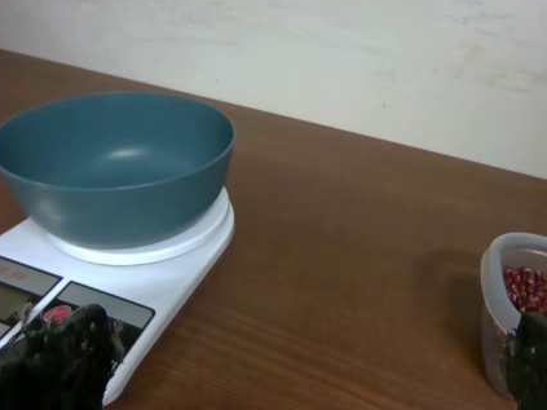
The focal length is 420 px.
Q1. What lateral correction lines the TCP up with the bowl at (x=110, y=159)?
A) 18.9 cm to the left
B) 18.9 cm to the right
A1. A

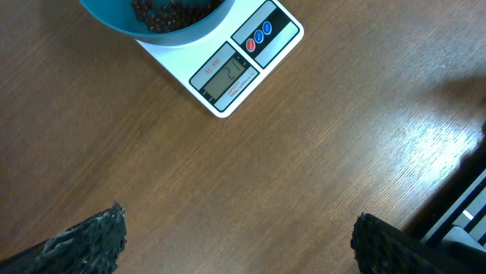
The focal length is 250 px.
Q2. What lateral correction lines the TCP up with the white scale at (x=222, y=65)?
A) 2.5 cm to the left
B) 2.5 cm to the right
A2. A

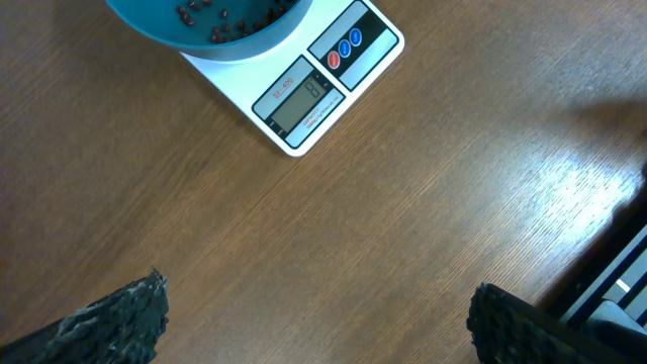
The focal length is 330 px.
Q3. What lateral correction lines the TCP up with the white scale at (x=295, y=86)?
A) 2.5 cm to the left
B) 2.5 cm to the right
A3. A

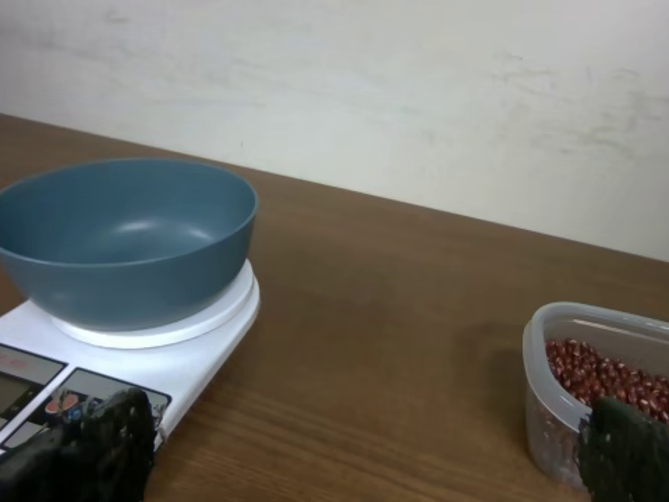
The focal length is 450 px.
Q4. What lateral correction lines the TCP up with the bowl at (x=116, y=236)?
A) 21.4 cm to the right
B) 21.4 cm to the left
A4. B

